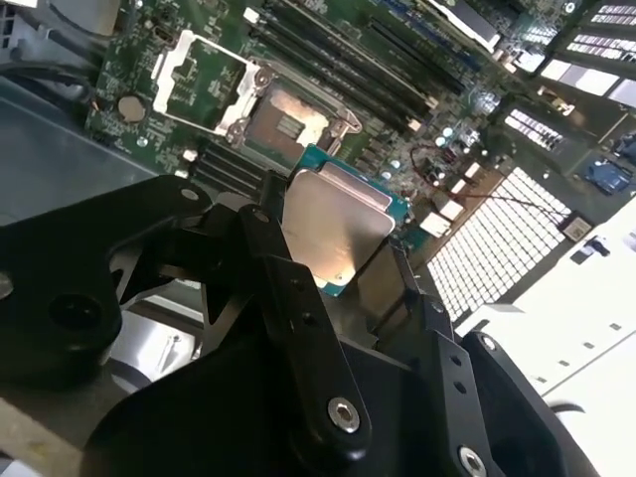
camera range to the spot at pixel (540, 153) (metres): 0.263
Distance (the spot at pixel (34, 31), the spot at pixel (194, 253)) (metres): 0.312
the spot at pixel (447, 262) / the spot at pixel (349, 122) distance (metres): 0.142
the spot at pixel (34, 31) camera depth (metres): 0.296
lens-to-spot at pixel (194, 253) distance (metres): 0.102
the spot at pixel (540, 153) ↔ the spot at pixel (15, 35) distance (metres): 0.392
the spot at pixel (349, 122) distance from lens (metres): 0.320
